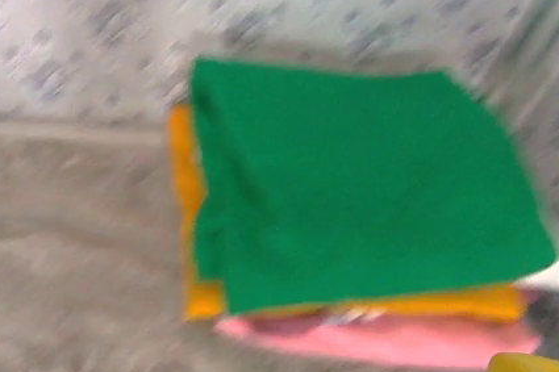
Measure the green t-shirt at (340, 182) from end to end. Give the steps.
Real span ≈ 22.0 cm
Edges: (208, 186), (527, 178)
Span in the image = √((527 - 208)² + (186 - 178)²) = 319 px
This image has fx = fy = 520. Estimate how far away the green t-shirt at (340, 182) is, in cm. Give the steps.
Depth = focal length × real span / span in the image = 520 × 22.0 / 319 = 35.9 cm
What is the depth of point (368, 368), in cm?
36.9
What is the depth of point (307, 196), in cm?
33.7
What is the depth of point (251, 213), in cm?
34.0
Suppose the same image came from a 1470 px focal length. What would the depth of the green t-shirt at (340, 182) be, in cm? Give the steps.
Depth = focal length × real span / span in the image = 1470 × 22.0 / 319 = 101.4 cm
